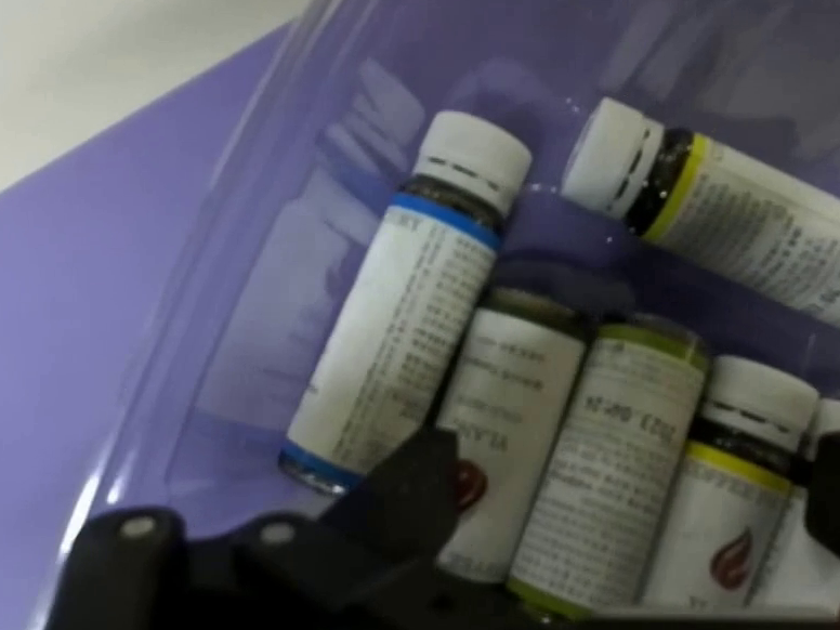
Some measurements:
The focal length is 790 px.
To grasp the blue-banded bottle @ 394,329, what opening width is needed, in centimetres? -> 2.3 cm.
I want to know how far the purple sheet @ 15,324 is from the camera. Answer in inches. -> 6.7 in.
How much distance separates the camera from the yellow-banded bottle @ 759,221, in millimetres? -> 158 mm.
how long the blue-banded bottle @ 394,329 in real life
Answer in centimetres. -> 7.8 cm.
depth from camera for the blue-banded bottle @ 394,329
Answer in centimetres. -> 15.1 cm.
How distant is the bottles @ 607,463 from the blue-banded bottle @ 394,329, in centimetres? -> 4.8 cm.
